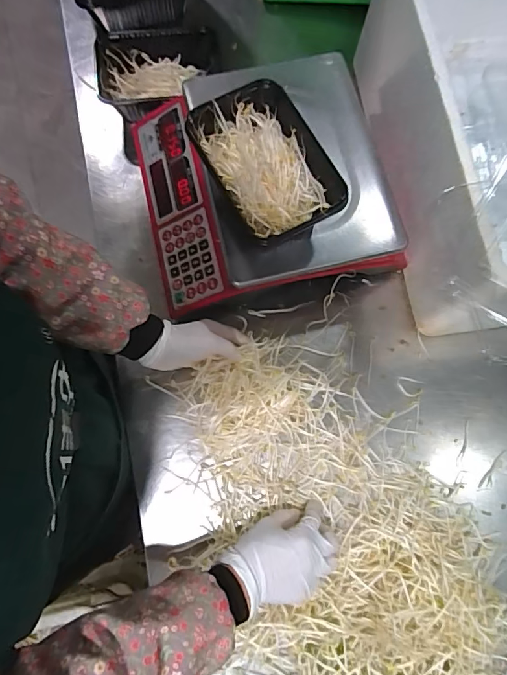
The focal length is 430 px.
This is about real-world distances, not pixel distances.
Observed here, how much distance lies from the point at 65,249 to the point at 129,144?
0.315m

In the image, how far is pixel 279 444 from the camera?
55.4 centimetres

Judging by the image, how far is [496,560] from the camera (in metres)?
0.536

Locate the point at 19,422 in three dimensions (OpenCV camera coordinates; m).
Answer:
(-0.148, 0.054, 0.274)

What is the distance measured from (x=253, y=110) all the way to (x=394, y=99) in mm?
211

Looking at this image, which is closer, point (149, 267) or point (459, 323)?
point (459, 323)

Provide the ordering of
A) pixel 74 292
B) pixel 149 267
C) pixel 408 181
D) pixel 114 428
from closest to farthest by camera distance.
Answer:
pixel 74 292 → pixel 114 428 → pixel 408 181 → pixel 149 267

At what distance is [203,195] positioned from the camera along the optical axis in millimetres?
556

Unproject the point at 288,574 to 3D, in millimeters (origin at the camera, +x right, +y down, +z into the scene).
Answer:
(37, 248, 451)

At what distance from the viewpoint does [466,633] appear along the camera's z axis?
0.491 m

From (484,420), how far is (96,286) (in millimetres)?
513

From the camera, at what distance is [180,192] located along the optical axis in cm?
58.4

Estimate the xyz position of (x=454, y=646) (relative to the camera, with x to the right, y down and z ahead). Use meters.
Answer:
(0.229, 0.351, 0.492)

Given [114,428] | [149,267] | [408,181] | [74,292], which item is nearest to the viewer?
[74,292]

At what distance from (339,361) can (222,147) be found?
12.18 inches

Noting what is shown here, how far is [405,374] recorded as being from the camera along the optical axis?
592 millimetres

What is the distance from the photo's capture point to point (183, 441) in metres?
0.562

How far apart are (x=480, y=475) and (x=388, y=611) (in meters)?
0.203

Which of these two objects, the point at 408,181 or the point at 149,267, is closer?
the point at 408,181

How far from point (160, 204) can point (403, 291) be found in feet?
1.202

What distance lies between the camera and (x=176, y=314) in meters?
0.565

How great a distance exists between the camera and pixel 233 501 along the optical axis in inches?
21.19
